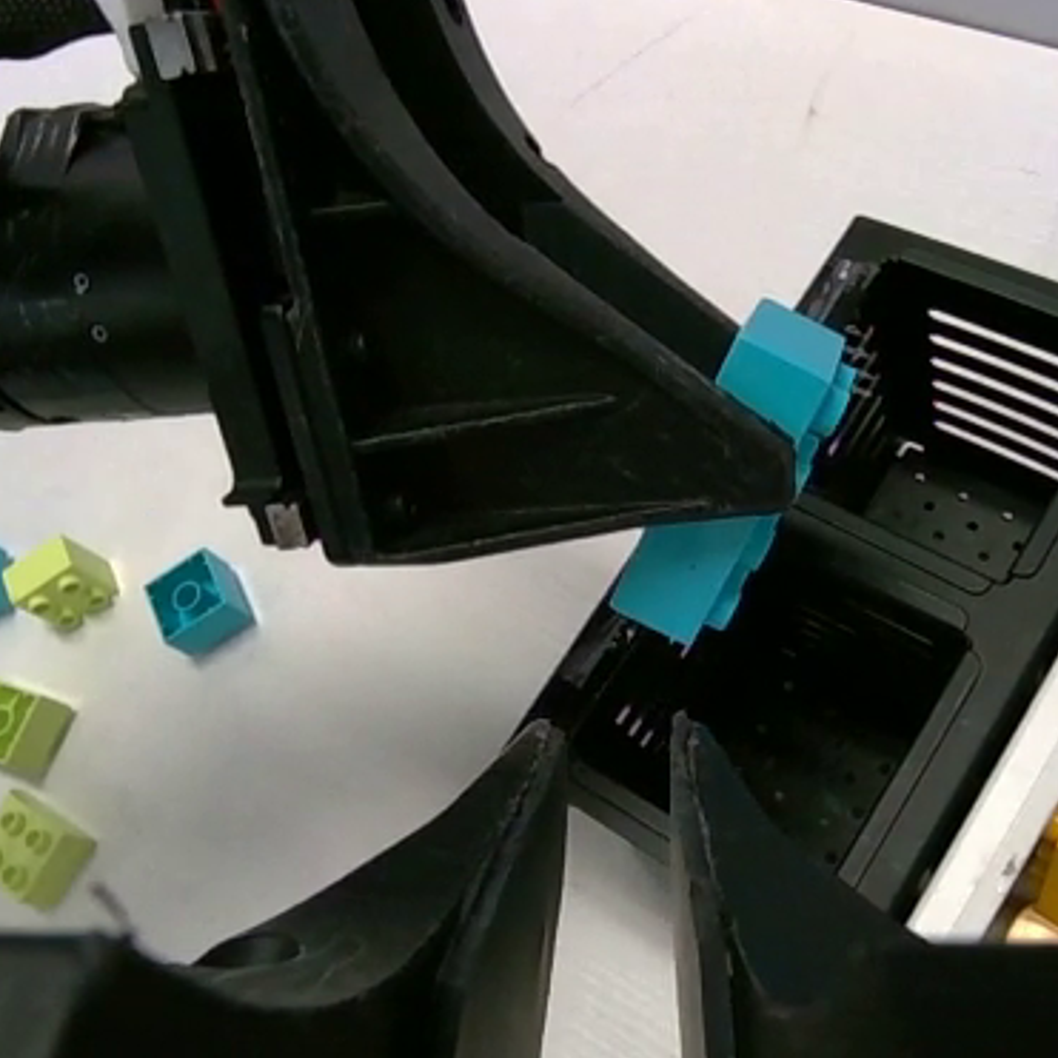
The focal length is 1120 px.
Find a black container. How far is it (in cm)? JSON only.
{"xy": [839, 742], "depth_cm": 38.1}
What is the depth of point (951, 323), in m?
0.33
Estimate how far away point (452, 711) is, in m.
0.45
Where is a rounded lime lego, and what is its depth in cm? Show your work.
Location: (67, 586)
Edges: (20, 610), (103, 560)
Size in the image = √((103 − 20)² + (610 − 560)²) = 97 px
Physical size ≈ 4.0 cm
Distance from the camera = focal length × physical size ÷ size in the image = 1120 × 4.0 ÷ 97 = 46.2 cm
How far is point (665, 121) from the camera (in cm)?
52.6
